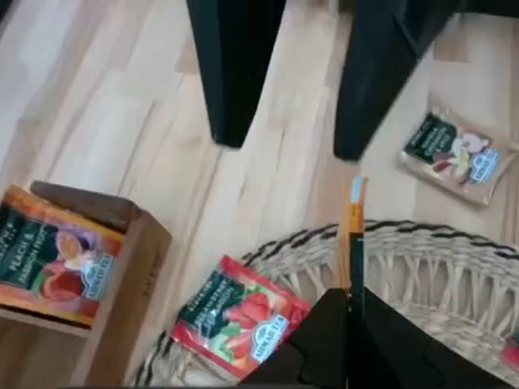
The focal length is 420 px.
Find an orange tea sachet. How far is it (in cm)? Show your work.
Position in the image: (41, 265)
Opposite edges: (23, 309), (66, 210)
Size in pixels = √((66 - 23)² + (309 - 210)²) = 108 px
Real size ≈ 6.3 cm
Depth = focal length · real size / size in pixels = 420 · 6.3 / 108 = 24.5 cm
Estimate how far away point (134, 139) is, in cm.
34.4
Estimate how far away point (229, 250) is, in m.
0.31
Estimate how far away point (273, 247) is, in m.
0.30
